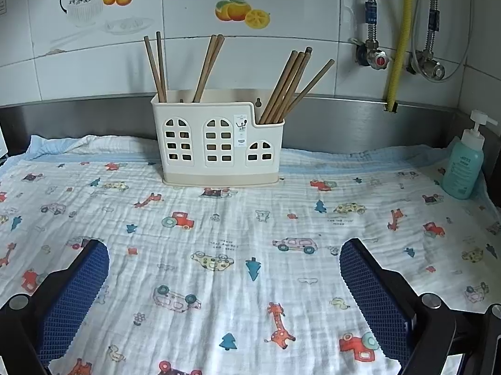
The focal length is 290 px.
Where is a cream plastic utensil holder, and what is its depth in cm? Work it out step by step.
Position in the image: (211, 144)
Edge pixels: (158, 139), (281, 136)
Size in pixels = sqrt((281 - 158)**2 + (139 - 136)**2) = 123 px
Actual size ~ 18.8 cm
Distance = focal length * actual size / size in pixels = 290 * 18.8 / 123 = 44.3 cm
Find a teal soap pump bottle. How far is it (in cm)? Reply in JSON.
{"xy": [465, 161], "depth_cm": 36.7}
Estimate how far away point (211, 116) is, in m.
0.402
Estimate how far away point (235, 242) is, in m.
0.349
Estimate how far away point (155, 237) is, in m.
0.362
